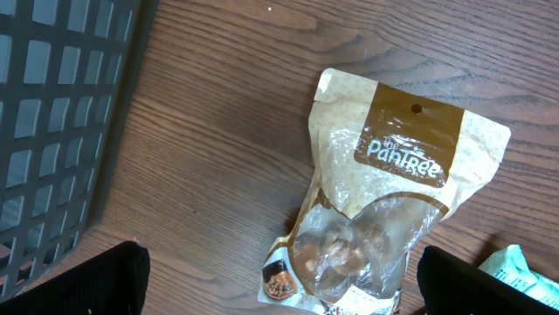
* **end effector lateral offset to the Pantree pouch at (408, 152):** right: 9.6 centimetres
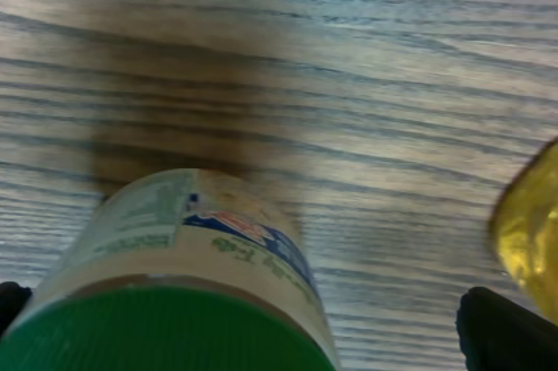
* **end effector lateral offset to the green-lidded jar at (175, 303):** left: 1.1 centimetres
